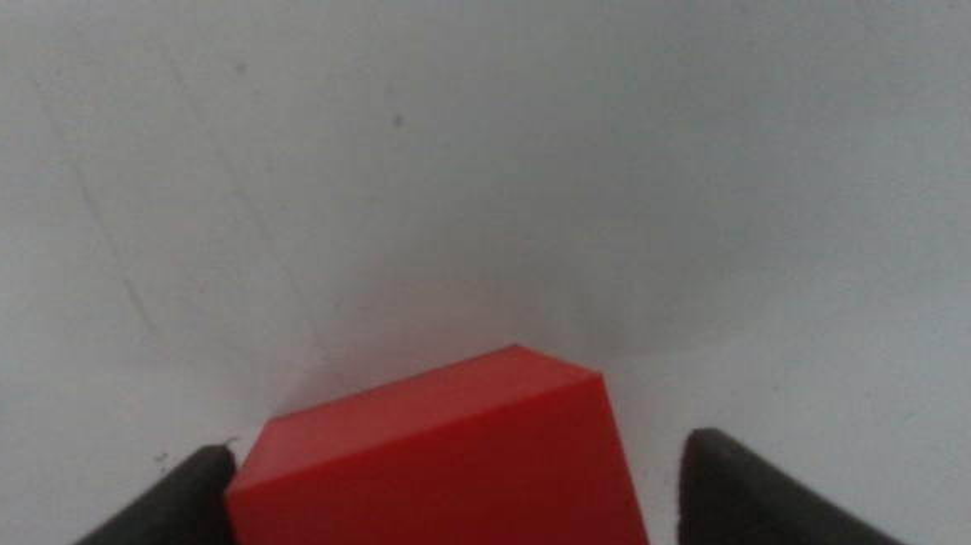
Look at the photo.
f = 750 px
gripper tip distance to the red cube @ 439,489 = 22 millimeters
